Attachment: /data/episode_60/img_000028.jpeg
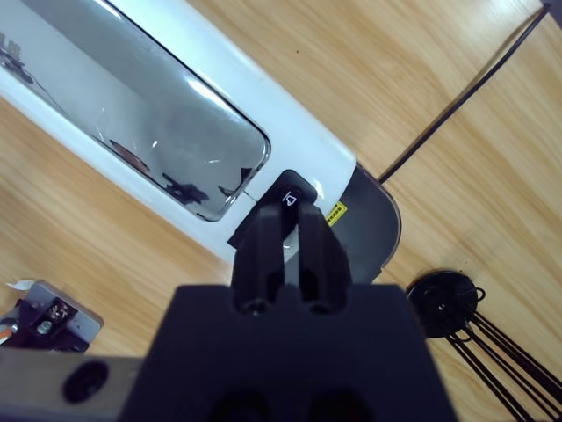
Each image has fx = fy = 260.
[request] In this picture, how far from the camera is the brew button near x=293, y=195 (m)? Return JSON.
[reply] {"result_m": 0.121}
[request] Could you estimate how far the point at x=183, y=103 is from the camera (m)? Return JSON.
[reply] {"result_m": 0.110}
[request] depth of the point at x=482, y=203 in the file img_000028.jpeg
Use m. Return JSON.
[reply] {"result_m": 0.354}
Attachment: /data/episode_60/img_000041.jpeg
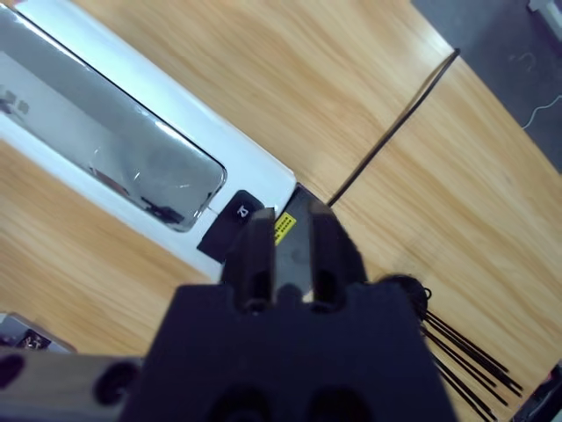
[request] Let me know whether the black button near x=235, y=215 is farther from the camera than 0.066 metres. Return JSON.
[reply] {"result": true}
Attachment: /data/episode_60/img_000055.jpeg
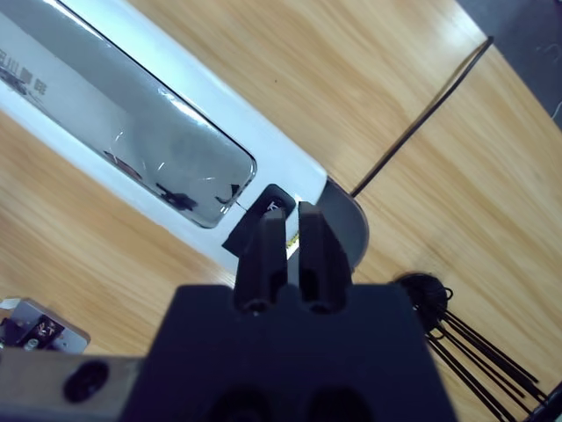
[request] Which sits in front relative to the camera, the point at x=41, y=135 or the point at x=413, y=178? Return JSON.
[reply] {"result": "point at x=41, y=135"}
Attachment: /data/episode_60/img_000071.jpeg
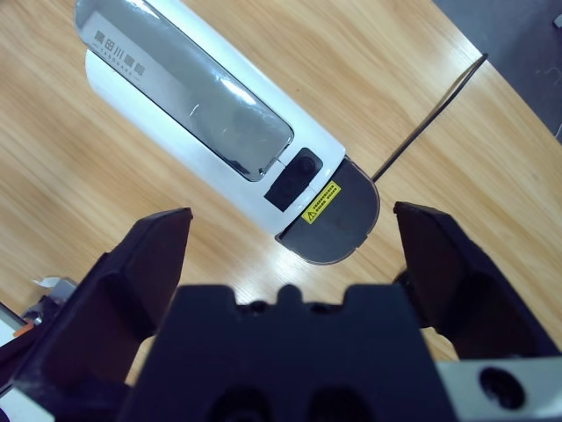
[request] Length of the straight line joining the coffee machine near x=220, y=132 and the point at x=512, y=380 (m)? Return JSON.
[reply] {"result_m": 0.189}
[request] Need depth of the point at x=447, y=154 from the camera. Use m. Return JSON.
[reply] {"result_m": 0.423}
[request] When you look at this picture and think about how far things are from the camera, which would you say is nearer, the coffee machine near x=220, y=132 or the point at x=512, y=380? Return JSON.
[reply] {"result": "point at x=512, y=380"}
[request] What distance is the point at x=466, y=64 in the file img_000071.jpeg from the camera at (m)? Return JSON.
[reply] {"result_m": 0.408}
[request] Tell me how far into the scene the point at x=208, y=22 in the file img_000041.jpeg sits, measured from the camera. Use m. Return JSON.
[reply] {"result_m": 0.335}
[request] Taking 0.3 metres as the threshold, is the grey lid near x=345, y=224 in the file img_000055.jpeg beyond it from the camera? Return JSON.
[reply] {"result": false}
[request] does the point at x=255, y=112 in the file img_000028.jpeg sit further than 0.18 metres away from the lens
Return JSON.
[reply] {"result": false}
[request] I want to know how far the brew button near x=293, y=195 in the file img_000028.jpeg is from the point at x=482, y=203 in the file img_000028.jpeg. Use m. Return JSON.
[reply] {"result_m": 0.351}
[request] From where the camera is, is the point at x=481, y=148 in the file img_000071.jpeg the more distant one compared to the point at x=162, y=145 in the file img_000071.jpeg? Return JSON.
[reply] {"result": true}
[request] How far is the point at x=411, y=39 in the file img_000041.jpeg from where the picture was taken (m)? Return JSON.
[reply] {"result_m": 0.372}
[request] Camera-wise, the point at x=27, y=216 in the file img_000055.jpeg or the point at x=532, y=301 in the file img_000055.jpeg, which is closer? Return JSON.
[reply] {"result": "point at x=27, y=216 in the file img_000055.jpeg"}
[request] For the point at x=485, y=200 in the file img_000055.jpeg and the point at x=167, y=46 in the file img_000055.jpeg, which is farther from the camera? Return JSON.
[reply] {"result": "point at x=485, y=200 in the file img_000055.jpeg"}
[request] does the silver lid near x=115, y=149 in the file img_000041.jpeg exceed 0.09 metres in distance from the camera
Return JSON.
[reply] {"result": true}
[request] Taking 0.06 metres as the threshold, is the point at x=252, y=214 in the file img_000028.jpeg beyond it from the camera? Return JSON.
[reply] {"result": true}
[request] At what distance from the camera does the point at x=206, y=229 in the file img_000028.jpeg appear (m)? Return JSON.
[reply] {"result_m": 0.128}
